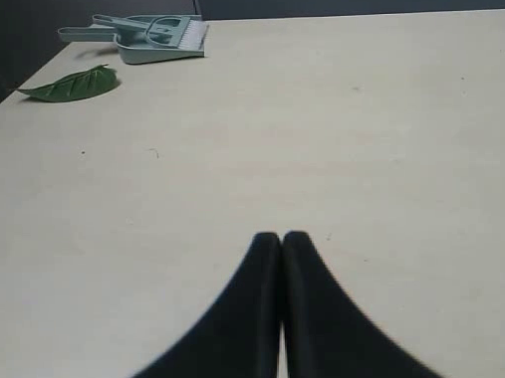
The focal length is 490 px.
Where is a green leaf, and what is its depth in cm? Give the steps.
Position in the image: (81, 86)
Edge pixels: (37, 98), (115, 75)
Size in the image = √((115 − 37)² + (98 − 75)²) = 81 px
True size ≈ 8.8 cm
Distance from the camera = focal length × true size ÷ size in the image = 490 × 8.8 ÷ 81 = 53.2 cm
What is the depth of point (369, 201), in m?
0.37
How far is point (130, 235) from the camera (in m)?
0.37
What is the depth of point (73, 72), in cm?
60.8
